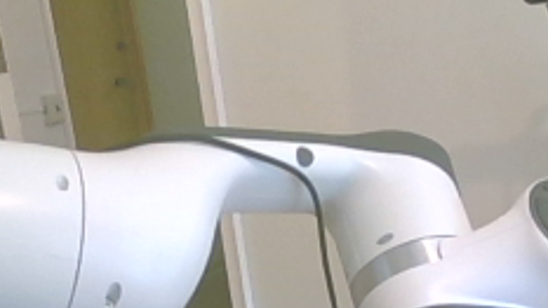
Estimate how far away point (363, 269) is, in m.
0.612
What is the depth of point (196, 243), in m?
0.477
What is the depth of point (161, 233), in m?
0.461
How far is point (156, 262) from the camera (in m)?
0.458
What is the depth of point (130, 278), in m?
0.451
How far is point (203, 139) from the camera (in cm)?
54.8
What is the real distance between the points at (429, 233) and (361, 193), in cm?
5.8
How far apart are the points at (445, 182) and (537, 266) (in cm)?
9.8
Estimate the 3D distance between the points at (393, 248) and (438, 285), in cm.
4.1
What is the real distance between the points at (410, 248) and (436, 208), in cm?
3.9
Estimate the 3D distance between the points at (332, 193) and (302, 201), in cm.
2.3
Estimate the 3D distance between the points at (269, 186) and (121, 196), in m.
0.161
